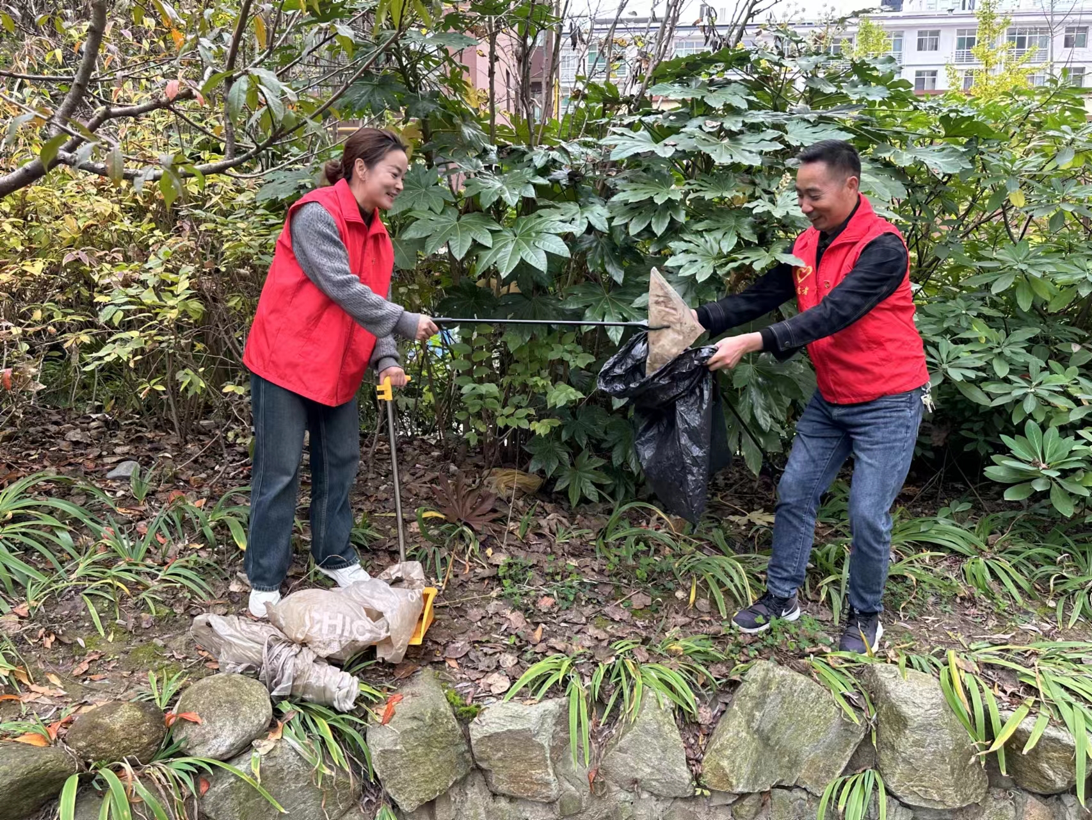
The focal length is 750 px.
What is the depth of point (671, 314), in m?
2.715
